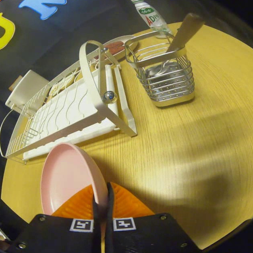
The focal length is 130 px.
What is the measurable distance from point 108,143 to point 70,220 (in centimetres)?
15.3

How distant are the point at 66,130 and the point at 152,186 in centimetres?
13.3

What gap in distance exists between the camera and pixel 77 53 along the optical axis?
546mm

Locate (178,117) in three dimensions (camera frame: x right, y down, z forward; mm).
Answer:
(71, -14, 169)

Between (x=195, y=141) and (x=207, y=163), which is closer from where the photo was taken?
(x=207, y=163)

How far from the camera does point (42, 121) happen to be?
0.396 m

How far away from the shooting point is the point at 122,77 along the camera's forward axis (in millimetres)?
298

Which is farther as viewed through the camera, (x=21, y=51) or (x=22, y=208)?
(x=21, y=51)

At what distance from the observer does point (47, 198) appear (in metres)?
0.178

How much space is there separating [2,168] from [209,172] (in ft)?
3.747

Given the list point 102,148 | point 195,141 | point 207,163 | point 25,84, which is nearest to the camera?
point 207,163

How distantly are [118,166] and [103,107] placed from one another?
95mm

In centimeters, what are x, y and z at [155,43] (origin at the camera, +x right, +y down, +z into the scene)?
(10.9, -30.7, 34.0)

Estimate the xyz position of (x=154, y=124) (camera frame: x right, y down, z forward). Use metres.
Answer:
(0.040, -0.003, 0.183)

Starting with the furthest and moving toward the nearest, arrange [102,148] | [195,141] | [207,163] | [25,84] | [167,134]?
[25,84] → [102,148] → [167,134] → [195,141] → [207,163]

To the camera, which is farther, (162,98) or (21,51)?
(21,51)

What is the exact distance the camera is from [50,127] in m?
0.339

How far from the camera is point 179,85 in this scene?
15.2 cm

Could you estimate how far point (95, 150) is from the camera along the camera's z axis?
0.686 ft

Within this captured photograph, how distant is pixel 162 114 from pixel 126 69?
0.657ft

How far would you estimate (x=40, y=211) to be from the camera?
0.183m

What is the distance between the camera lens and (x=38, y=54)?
0.498 m

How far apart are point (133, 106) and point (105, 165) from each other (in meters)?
0.121
